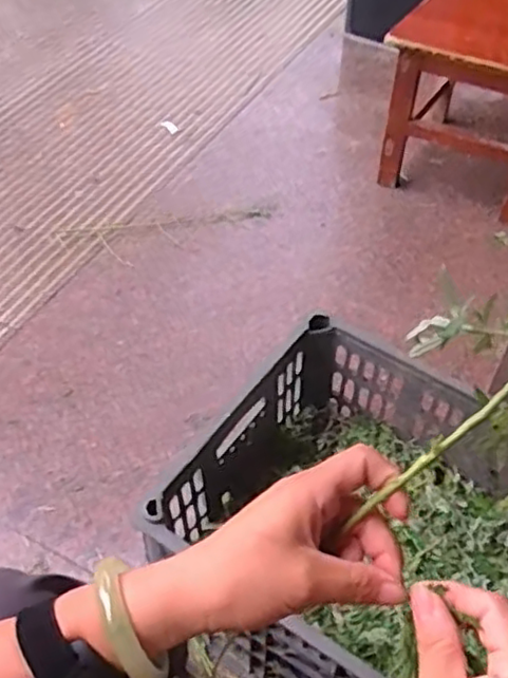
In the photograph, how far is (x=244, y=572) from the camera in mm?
311

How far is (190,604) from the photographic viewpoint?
1.034 ft

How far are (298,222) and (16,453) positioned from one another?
58.8 cm

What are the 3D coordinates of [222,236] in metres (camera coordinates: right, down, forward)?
(-0.052, -0.172, 1.221)

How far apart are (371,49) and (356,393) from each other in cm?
107.9

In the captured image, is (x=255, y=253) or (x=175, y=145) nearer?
(x=255, y=253)

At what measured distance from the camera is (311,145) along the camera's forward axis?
137.8cm

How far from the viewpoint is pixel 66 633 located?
31.9 cm

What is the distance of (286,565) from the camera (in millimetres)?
311

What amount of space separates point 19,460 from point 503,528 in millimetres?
630

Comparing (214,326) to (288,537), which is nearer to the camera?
(288,537)

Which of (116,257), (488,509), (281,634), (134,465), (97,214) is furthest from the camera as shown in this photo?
(97,214)

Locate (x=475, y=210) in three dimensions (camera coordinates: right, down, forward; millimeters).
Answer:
(378, -217, 1205)

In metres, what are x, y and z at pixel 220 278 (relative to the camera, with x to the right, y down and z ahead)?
(-0.053, -0.096, 1.156)

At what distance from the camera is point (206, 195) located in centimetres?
129.8

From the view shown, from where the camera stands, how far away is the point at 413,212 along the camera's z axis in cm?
121.4

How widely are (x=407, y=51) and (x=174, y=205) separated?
0.473 meters

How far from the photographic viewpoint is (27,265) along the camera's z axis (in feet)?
3.998

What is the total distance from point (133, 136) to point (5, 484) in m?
0.801

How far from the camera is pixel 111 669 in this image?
1.044ft

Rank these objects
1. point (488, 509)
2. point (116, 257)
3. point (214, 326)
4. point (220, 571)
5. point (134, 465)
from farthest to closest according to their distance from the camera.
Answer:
point (116, 257) → point (214, 326) → point (134, 465) → point (488, 509) → point (220, 571)

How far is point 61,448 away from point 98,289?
298mm

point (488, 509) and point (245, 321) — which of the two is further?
point (245, 321)
